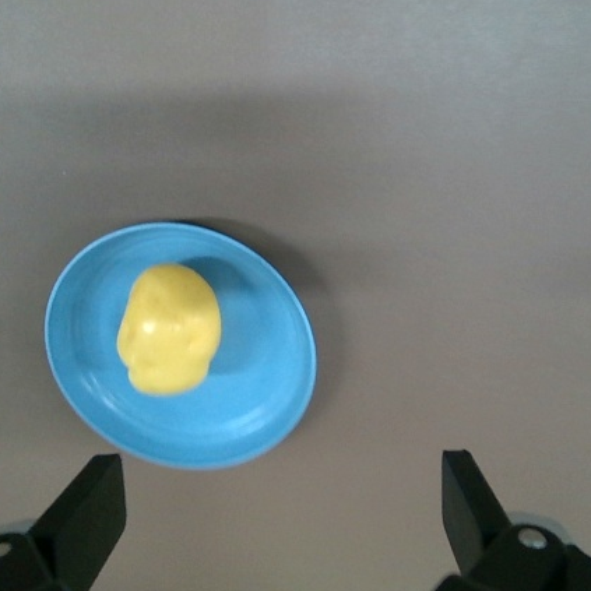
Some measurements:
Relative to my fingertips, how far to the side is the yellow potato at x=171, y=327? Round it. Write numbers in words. Left by three inches.
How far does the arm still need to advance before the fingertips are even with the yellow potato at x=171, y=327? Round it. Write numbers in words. Eight inches.
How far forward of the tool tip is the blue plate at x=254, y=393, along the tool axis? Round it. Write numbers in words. Ten inches.
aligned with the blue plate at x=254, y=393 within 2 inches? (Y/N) N.
